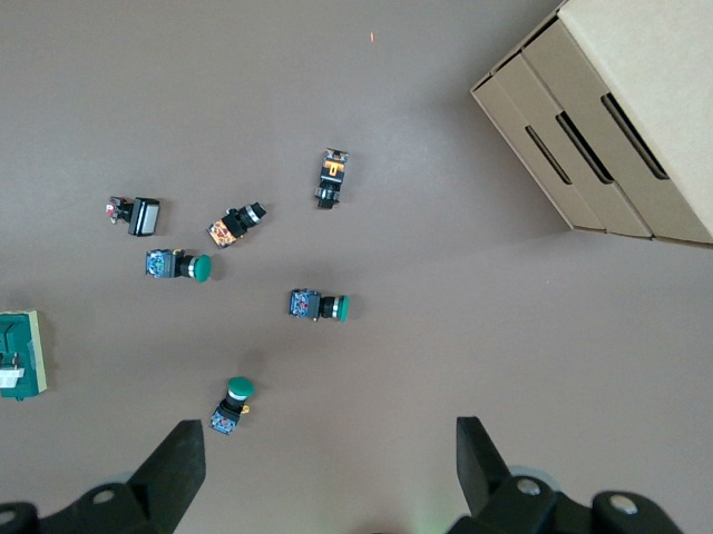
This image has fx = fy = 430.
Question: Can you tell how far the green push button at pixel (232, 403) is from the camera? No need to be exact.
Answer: 24 in

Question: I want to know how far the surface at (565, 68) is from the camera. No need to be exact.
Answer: 14 in

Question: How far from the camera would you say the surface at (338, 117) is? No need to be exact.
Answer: 23 in

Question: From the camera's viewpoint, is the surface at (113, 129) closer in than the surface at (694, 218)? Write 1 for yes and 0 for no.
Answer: 0

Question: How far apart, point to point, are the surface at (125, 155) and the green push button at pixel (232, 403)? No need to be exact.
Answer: 15 in

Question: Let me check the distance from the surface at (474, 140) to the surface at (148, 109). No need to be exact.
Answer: 17 in

